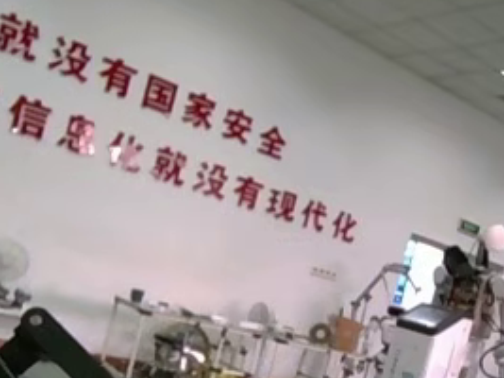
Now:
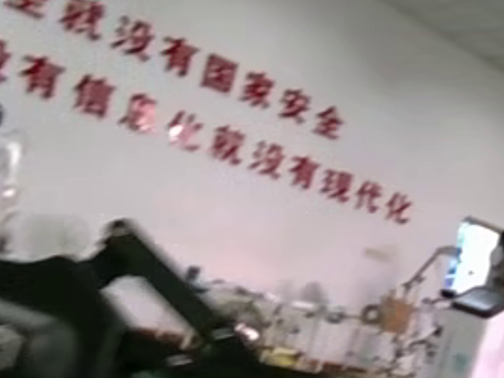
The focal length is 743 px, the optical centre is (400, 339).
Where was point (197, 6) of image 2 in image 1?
[135, 27]
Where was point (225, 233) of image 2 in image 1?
[169, 255]
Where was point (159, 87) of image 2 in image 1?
[98, 109]
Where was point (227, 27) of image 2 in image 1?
[167, 48]
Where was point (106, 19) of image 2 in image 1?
[41, 40]
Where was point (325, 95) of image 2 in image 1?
[267, 116]
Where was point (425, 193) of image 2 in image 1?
[370, 212]
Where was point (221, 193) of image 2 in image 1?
[164, 214]
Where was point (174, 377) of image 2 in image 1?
moved
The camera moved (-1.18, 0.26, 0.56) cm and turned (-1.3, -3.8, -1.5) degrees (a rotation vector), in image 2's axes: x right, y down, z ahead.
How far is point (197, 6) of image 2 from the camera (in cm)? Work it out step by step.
Same point in image 1: (135, 27)
Lens distortion: small
Without the rotation = (135, 27) rotated by (1.3, 3.8, 1.5) degrees = (195, 8)
Shift in x = 195 - 197 = -2 px, too small to triangulate
Estimated depth ≈ 526.5 cm
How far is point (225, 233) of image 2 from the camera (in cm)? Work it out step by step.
Same point in image 1: (169, 255)
Lens distortion: small
Without the rotation = (169, 255) rotated by (1.3, 3.8, 1.5) degrees = (224, 234)
Shift in x = 224 - 225 = -1 px, too small to triangulate
Estimated depth ≈ 578.7 cm
